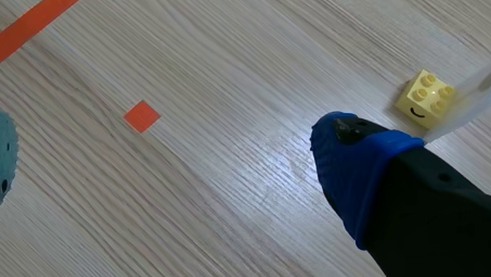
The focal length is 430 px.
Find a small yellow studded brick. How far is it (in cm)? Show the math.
Location: (425, 99)
Edge pixels: (406, 85), (445, 112)
Apparent size = √((445 − 406)² + (112 − 85)²) = 47 px
True size ≈ 3.6 cm
Depth = focal length × true size / apparent size = 430 × 3.6 / 47 = 32.9 cm
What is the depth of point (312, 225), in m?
0.307
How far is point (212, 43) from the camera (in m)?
0.350
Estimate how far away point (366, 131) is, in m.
0.099
